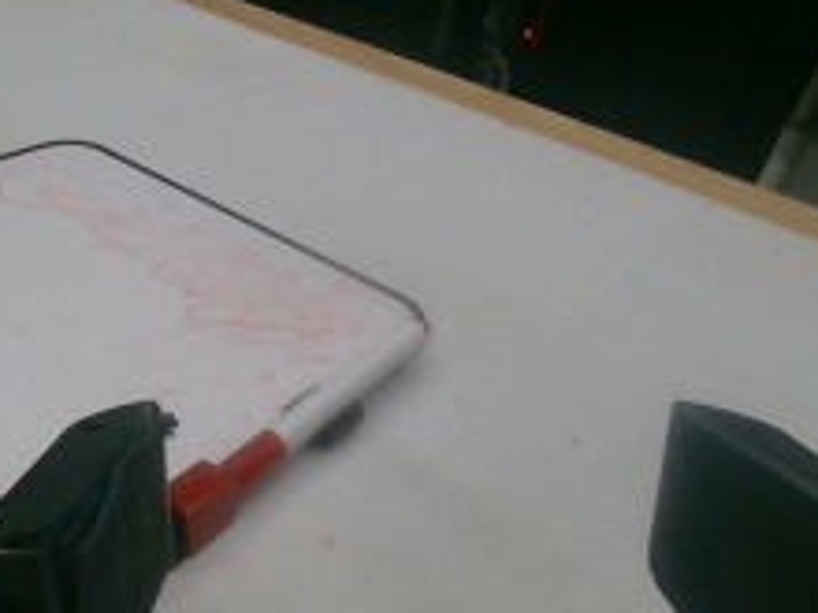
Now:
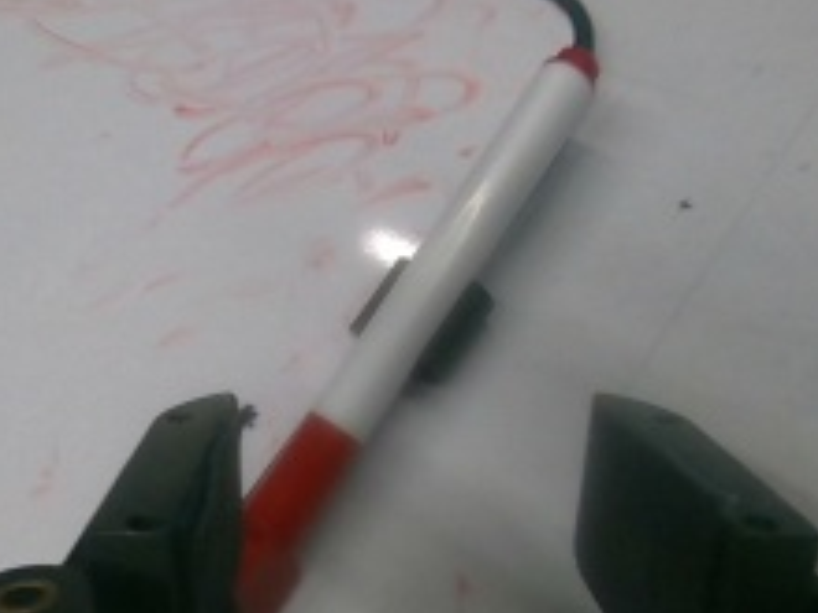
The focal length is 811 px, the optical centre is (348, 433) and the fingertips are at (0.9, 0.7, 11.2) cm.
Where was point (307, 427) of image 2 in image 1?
[263, 435]
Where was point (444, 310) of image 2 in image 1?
[338, 408]
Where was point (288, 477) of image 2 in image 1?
[248, 455]
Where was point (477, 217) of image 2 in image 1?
[362, 372]
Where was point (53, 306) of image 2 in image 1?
[85, 360]
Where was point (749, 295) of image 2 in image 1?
[490, 447]
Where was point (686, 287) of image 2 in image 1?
[459, 438]
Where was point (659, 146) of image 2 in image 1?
[451, 378]
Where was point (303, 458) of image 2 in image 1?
[259, 446]
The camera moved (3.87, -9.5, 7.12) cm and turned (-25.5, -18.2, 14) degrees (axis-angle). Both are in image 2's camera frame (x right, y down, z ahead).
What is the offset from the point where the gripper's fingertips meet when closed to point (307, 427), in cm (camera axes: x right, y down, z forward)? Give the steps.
Match in image 1: (263, 435)
Lens distortion: small
Corrected for the turn = (263, 435) rotated by (25.5, 18.2, -14) degrees = (485, 36)
Disparity in y = 36 - 427 = -391 px
Pixels from centre = 36 - 433 = -397 px
Depth = (focal length * move down - pixels from centre * move ahead) / disparity = (811 * (-9.5) - (-397) * 7.12) / (-391) = (-7704.5 - (-2826.64)) / (-391) = -4877.86 / (-391) = 12.5 cm
Right of the camera = (x - centre x) * depth / focal length = (307 - 348) * 12.5 / 811 = -0.6 cm
Down from the camera = (y - centre y) * depth / focal length = (427 - 433) * 12.5 / 811 = -0.1 cm
Offset = (right, down, depth) - fingertips = (-0.6, -0.1, 12.5) - (0.9, 0.7, 11.2) = (-1.5, -0.8, 1.3) cm
Between the fingers? maybe
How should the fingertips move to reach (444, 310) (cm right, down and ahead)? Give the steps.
Match in image 1: (338, 408)
Lens distortion: small
Corrected for the turn = (338, 408) rotated by (25.5, 18.2, -14) degrees = (564, -28)
Disparity in y = -28 - 310 = -338 px
Pixels from centre = -28 - 433 = -461 px
Depth = (focal length * move down - pixels from centre * move ahead) / disparity = (811 * (-9.5) - (-461) * 7.12) / (-338) = (-7704.5 - (-3282.32)) / (-338) = -4422.18 / (-338) = 13.1 cm
Right of the camera = (x - centre x) * depth / focal length = (444 - 348) * 13.1 / 811 = 1.6 cm
Down from the camera = (y - centre y) * depth / focal length = (310 - 433) * 13.1 / 811 = -2.0 cm
Offset = (right, down, depth) - fingertips = (1.6, -2.0, 13.1) - (0.9, 0.7, 11.2) = (0.7, -2.7, 1.9) cm
Between the fingers? no
